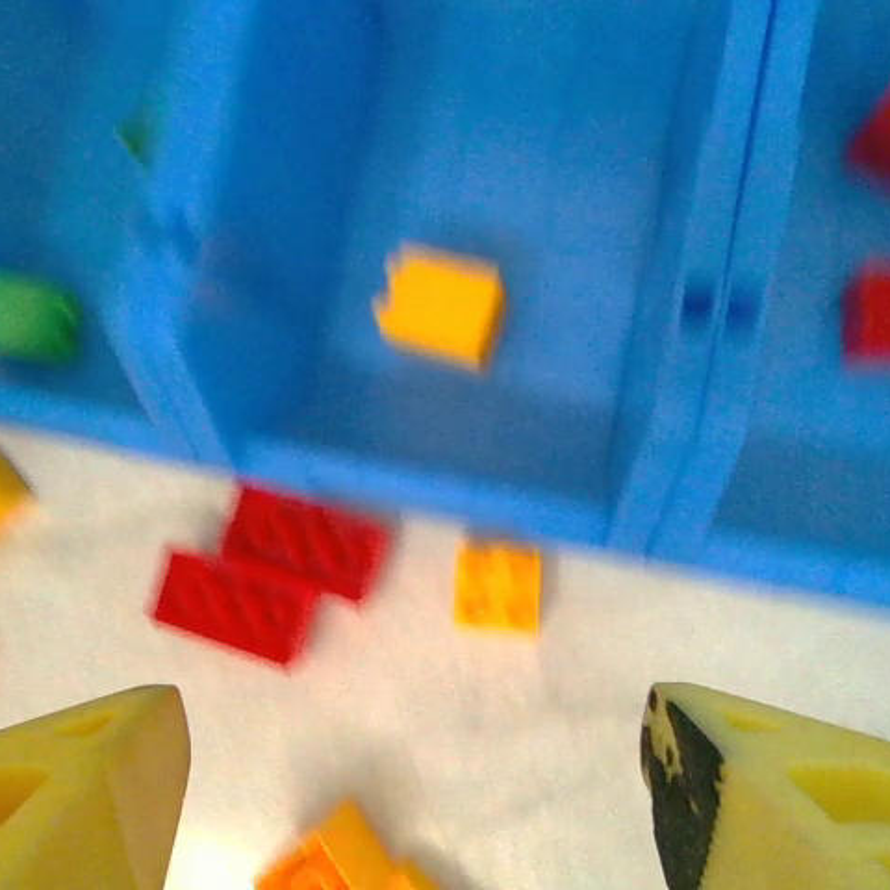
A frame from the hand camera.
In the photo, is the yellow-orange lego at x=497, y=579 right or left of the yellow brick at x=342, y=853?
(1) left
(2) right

(2)

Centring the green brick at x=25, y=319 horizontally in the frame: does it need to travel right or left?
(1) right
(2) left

(1)

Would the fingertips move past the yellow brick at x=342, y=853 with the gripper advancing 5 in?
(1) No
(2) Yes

(2)

